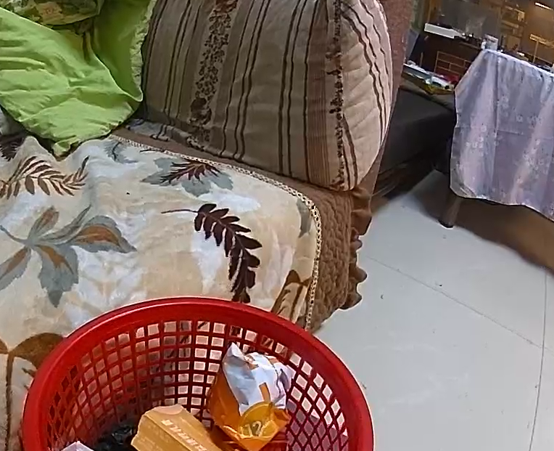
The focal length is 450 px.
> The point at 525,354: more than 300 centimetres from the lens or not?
No
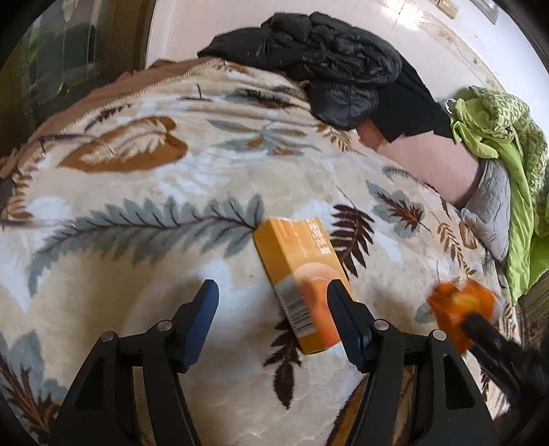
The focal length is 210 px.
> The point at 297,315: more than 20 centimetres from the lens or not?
No
